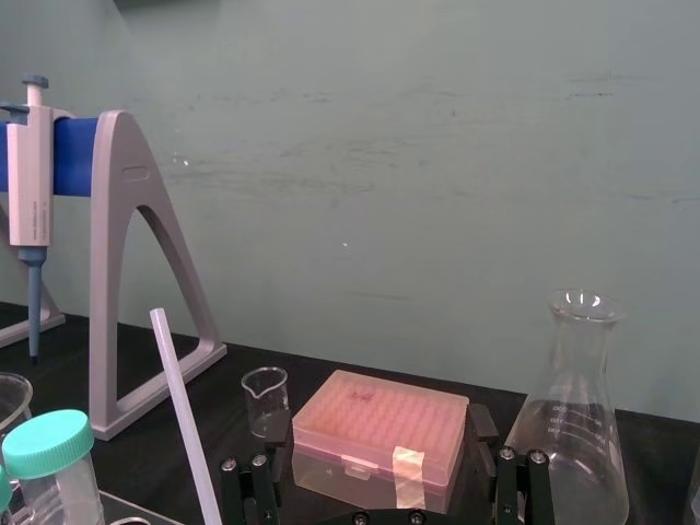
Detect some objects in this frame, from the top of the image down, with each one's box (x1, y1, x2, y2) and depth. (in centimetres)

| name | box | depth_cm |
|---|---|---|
| white and blue micropipette | [0, 74, 69, 364] | 35.9 |
| pipette stand | [54, 110, 226, 441] | 35.2 |
| pipette stand | [0, 205, 66, 348] | 60.0 |
| glass Erlenmeyer flask | [506, 290, 629, 525] | 26.8 |
| small glass beaker | [241, 366, 289, 439] | 38.7 |
| small glass beaker | [0, 373, 33, 512] | 25.2 |
| clear tube with teal cap | [2, 410, 104, 525] | 18.9 |

